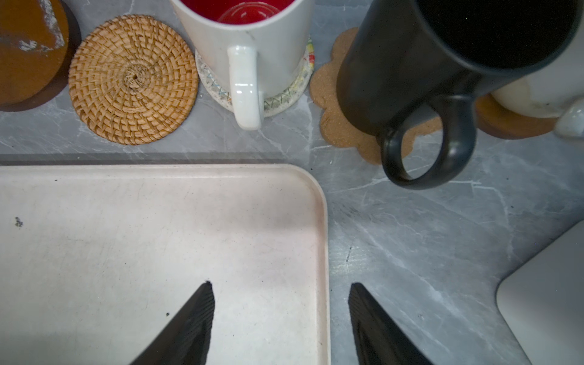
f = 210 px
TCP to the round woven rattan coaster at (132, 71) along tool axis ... 5 inches
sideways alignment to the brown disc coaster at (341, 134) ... 2 inches to the right
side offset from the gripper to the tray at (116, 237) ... 5 inches to the left
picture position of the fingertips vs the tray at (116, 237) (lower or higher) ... lower
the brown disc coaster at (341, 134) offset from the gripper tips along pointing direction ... 4 inches
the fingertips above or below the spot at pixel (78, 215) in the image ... below
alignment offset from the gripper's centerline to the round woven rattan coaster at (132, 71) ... 5 inches to the left / 3 inches up
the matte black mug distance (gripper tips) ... 5 inches
